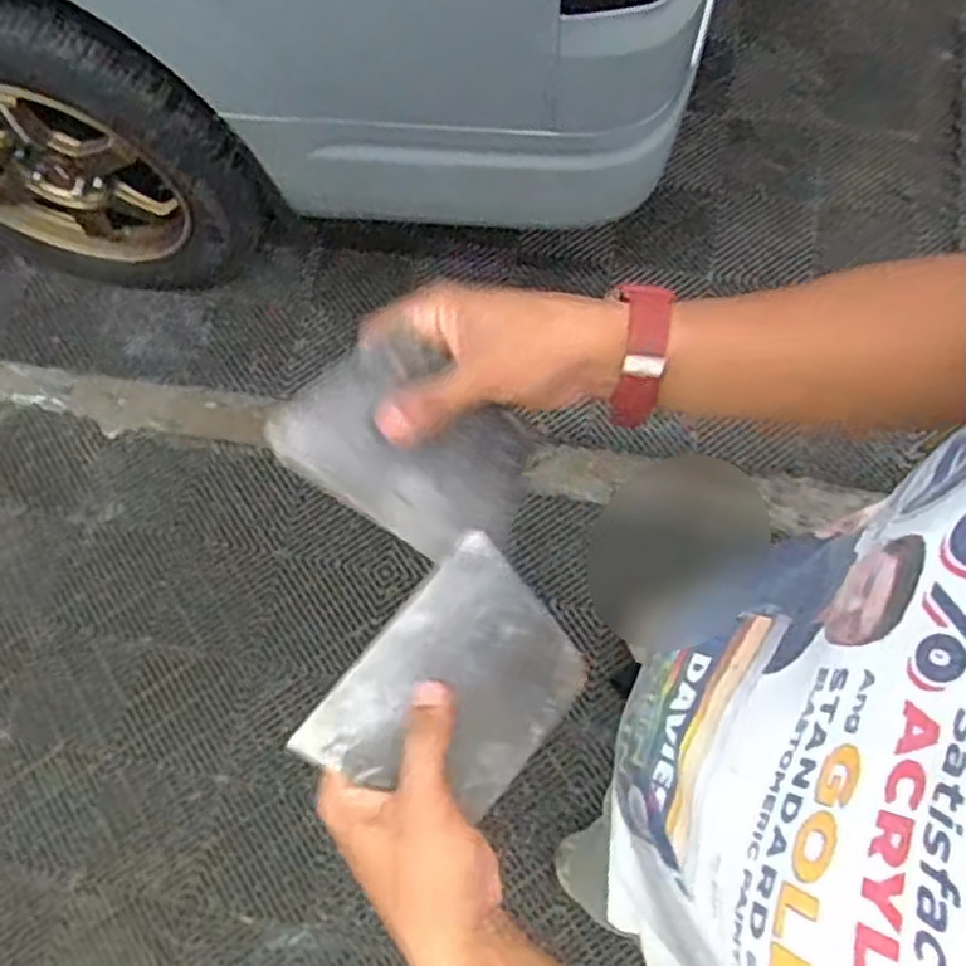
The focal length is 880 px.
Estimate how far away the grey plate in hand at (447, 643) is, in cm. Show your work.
Opposite edges: (490, 540), (303, 760)
Actual span ≈ 15.2 cm
Span in the image = √((490 − 303)² + (760 − 540)²) = 289 px
Depth = focal length × actual span ÷ span in the image = 880 × 15.2 ÷ 289 = 46.3 cm
